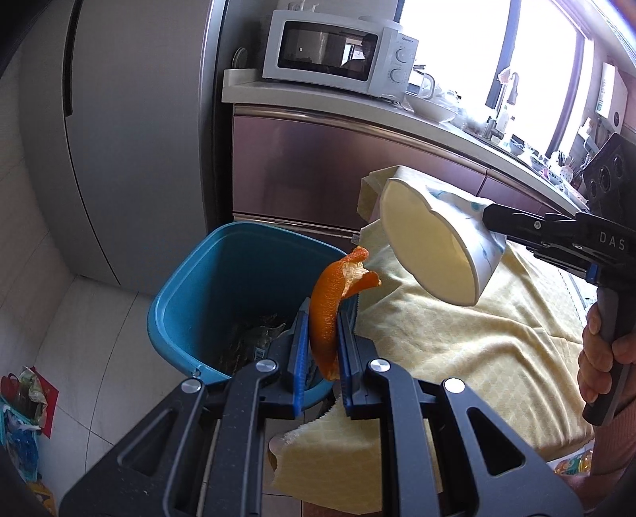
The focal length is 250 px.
### How distant is the blue trash bin near column 191, row 278 from the orange peel near column 332, row 306?
Close to 19.7 cm.

### How distant is the point at column 140, row 364 from the cup near column 437, row 251?
Close to 99.7 cm.

### How distant is the yellow cloth near column 477, row 346 from the grey fridge near column 131, row 119?
Close to 73.5 cm.

### How distant is the counter near column 318, row 103 from the microwave near column 338, row 52?
Close to 26.2 cm.

